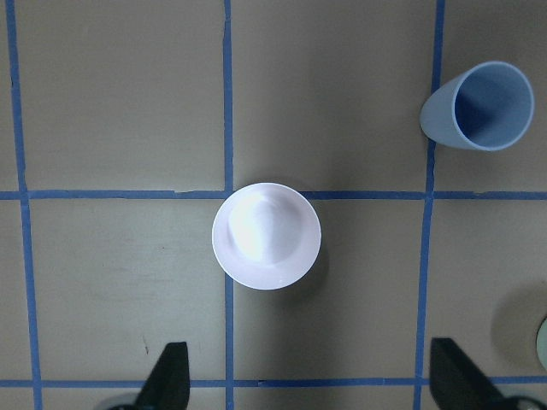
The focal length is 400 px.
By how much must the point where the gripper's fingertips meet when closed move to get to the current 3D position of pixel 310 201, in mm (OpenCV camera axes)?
(29, -62, 317)

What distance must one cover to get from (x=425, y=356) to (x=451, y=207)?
18.8 cm

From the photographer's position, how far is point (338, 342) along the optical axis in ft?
1.597

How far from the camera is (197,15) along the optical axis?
1.514 feet

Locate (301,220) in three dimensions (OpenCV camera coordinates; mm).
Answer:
(28, 19, 461)

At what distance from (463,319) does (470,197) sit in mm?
152

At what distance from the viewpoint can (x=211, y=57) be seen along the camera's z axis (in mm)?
465

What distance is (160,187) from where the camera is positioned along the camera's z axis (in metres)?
0.472

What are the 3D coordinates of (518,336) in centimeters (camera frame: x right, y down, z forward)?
(30.2, 16.6, 49.4)

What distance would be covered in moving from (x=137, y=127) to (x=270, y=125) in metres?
0.158

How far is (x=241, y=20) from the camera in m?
0.463

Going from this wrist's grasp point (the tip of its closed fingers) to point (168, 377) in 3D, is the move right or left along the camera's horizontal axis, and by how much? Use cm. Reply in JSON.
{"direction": "left", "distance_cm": 4.5}

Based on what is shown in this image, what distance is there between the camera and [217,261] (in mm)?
479

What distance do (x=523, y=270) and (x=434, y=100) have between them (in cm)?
24.7

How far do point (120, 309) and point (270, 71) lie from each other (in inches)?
13.33

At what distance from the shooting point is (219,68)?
1.529ft

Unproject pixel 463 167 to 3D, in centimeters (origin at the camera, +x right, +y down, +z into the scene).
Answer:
(22.6, -4.4, 48.0)

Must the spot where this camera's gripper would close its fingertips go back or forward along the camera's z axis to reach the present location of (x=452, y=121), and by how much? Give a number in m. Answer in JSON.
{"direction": "forward", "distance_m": 0.223}

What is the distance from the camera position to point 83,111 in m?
0.464

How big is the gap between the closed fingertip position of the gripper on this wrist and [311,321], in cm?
33.6

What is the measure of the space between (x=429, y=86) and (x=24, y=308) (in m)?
0.556

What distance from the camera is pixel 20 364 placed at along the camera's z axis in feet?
1.568
